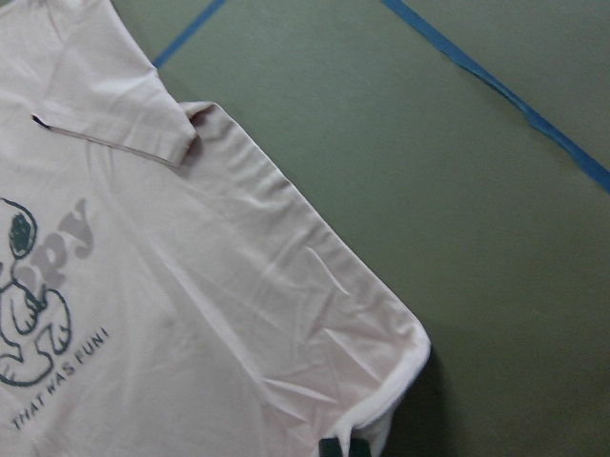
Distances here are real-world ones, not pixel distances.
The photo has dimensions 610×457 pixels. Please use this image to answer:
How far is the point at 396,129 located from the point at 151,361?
0.24 m

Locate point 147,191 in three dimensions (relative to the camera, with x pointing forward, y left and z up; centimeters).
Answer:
(36.0, 13.0, 2.9)

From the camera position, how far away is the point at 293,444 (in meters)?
0.28

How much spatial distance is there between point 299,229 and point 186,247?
0.09 meters

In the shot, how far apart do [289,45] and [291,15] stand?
2.7 centimetres

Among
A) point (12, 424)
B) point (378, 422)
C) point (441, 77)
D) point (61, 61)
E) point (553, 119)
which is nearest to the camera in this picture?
point (378, 422)

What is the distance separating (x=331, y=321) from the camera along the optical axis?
0.29 metres

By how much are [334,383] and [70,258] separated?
242 millimetres

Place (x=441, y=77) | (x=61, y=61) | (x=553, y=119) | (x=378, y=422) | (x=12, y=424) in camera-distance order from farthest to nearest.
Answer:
(x=61, y=61), (x=12, y=424), (x=441, y=77), (x=553, y=119), (x=378, y=422)

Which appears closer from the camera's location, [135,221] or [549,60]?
[549,60]

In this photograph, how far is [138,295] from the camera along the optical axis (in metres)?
0.34

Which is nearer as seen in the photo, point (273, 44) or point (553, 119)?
point (553, 119)

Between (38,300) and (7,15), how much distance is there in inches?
12.11

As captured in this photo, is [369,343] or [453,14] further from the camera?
[453,14]

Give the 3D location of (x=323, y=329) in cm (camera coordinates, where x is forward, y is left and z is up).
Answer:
(29.4, -1.2, -6.9)

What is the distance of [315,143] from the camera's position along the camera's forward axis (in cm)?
32.8

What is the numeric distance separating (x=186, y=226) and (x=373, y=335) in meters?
0.16

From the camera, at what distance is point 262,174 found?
331 millimetres

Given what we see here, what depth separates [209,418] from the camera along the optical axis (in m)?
0.30

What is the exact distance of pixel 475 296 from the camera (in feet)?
0.91

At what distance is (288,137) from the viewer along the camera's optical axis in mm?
335

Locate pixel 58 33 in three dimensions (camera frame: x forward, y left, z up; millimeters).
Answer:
(424, 239, 187)

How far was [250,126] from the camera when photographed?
346mm
